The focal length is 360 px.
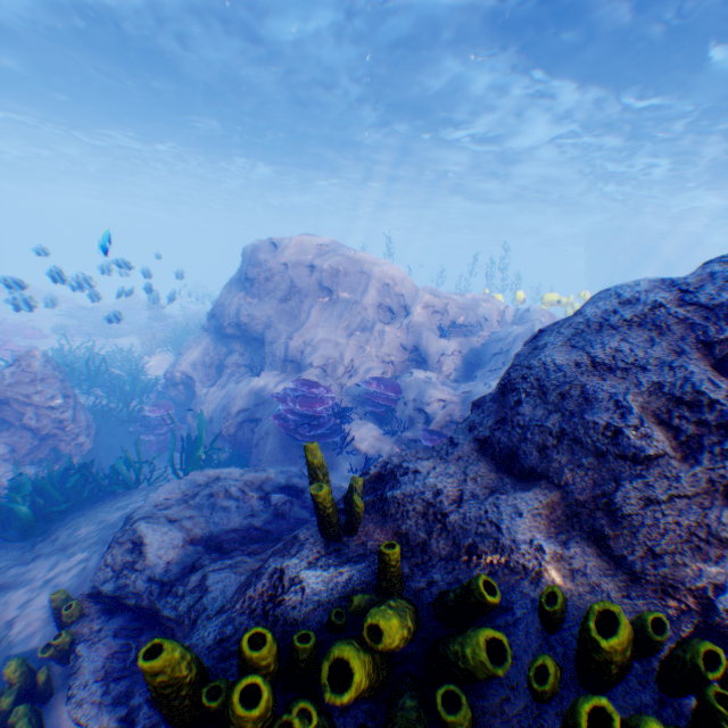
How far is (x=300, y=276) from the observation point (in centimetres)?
1048

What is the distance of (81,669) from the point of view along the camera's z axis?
116 inches

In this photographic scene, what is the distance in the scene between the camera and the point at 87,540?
16.1 feet

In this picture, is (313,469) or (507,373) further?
(507,373)

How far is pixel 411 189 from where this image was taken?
31.6 m

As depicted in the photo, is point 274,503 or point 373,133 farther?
point 373,133

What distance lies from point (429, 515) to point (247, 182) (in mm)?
39292

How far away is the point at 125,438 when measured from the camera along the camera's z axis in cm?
984

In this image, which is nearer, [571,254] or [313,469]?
[313,469]

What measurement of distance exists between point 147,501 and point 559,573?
440 cm

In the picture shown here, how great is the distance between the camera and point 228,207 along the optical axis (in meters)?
50.2

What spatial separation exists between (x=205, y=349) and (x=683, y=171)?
28231 mm

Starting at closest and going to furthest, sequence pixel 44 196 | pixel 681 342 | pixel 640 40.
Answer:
pixel 681 342 → pixel 640 40 → pixel 44 196

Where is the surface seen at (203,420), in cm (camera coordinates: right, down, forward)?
(-322, 113, 728)

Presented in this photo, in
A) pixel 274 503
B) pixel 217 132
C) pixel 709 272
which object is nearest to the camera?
pixel 709 272

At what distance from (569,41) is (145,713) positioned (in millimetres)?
18126

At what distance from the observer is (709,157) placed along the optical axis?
1944cm

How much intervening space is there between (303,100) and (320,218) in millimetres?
35079

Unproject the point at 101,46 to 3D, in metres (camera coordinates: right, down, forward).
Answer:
(-10.74, -13.03, 14.91)

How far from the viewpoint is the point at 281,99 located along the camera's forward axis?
17.9 m

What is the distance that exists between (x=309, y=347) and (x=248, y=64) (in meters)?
13.6

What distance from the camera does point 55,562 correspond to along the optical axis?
15.2 ft

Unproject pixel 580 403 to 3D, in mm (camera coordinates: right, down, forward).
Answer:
(1421, 257, 2387)
